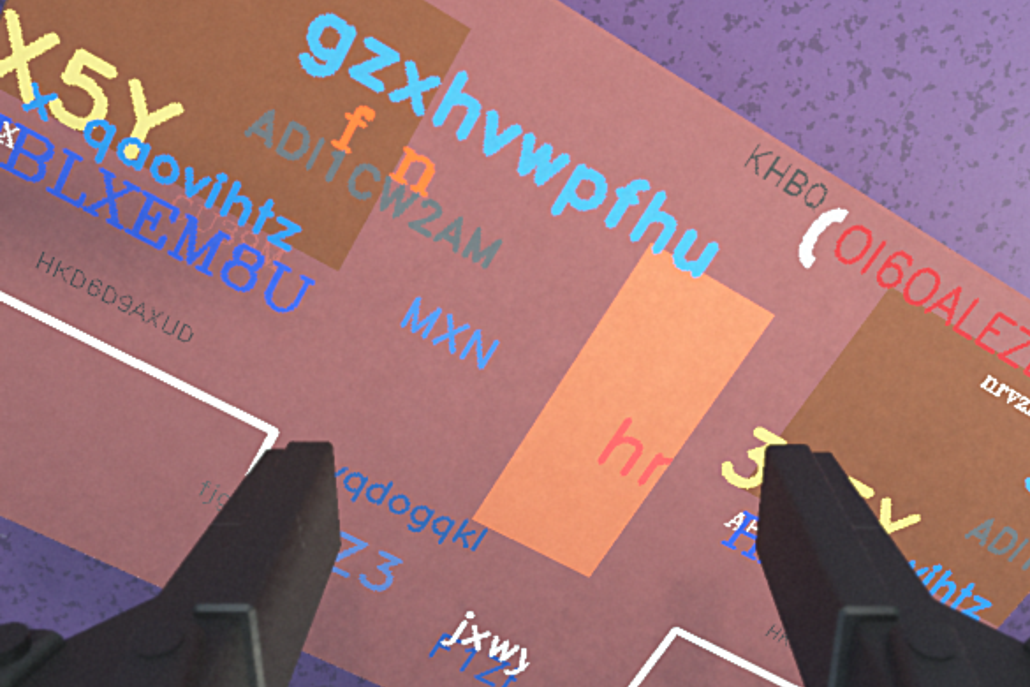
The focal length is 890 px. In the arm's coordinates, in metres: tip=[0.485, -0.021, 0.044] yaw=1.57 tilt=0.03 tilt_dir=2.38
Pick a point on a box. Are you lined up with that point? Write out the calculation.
Box: pixel (478, 309)
Spot straight below the gripper: (546, 382)
Error right in the picture ≈ -0.012 m
Error up in the picture ≈ 0.015 m
Picture right, in the arm's axes = (cos(yaw), sin(yaw)) = (cos(1.57), sin(1.57)) = (0.001, 1.000)
Picture up, in the arm's axes = (-sin(yaw), cos(yaw)) = (-1.000, 0.001)
Move = error right × picture right + error up × picture up = -0.012 × (0.001, 1.000) + 0.015 × (-1.000, 0.001) = (-0.015, -0.012) m
New position = tip + move = (0.485, -0.021) + (-0.015, -0.012) = (0.470, -0.033) m
Distance to move = √((-0.015)² + (-0.012)²) = 0.019 m
Lined up (within 0.02 m)? 0.019 < 0.02, so yes
